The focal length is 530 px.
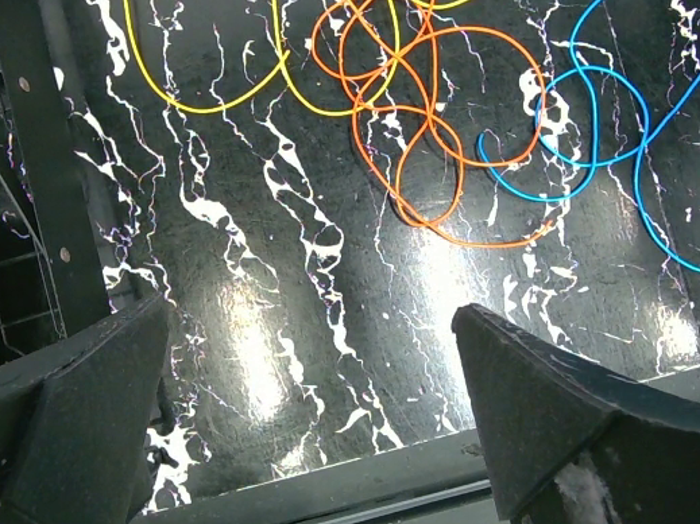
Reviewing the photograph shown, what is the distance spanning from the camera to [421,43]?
322 millimetres

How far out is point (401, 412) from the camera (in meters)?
0.329

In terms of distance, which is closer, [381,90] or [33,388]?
[33,388]

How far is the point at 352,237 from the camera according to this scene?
0.325 m

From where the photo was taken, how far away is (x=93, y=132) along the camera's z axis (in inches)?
12.72

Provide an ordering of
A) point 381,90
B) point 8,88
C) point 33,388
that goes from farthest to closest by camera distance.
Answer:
point 381,90
point 8,88
point 33,388

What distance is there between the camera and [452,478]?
1.100 feet

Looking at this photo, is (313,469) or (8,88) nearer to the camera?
(8,88)

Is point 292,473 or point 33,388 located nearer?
point 33,388

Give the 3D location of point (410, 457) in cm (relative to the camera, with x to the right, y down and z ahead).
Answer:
(3.7, 12.1, 33.2)

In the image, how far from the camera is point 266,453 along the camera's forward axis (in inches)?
12.95

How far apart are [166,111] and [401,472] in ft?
0.889

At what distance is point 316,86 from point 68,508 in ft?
0.925

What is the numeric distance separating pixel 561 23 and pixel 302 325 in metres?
0.244

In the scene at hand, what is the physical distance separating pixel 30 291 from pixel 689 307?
1.338 feet

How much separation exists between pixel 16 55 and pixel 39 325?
6.34 inches

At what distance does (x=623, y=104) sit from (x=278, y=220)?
0.222m

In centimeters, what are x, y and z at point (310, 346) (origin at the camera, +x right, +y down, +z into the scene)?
(-2.5, 5.2, 32.7)

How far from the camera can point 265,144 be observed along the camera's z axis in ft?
1.062

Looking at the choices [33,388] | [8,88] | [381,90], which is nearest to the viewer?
[33,388]

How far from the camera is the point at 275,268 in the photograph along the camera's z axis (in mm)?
326

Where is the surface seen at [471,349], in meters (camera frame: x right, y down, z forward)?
(0.032, 0.023, 0.142)

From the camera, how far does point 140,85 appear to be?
322 millimetres
